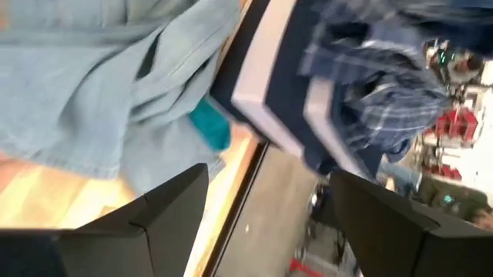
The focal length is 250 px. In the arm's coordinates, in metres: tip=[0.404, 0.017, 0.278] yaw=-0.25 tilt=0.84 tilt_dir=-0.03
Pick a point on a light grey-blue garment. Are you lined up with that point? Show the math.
Light grey-blue garment: pixel (89, 115)
Spot straight below the gripper: (100, 128)
Offset right in the picture ≈ -0.006 m
Offset up in the picture ≈ 0.013 m
Picture right, in the arm's axes = (cos(yaw), sin(yaw)) = (cos(-0.25), sin(-0.25)) = (0.969, -0.247)
Picture up, in the arm's axes = (-sin(yaw), cos(yaw)) = (0.247, 0.969)
Move = offset right × picture right + offset up × picture up = -0.006 × (0.969, -0.247) + 0.013 × (0.247, 0.969) = (-0.003, 0.014) m
Goal = tip + move = (0.404, 0.017) + (-0.003, 0.014) = (0.401, 0.031) m
Distance to move = √((-0.003)² + 0.014²) = 0.014 m
Lined up (within 0.02 m)? 0.014 < 0.02, so yes
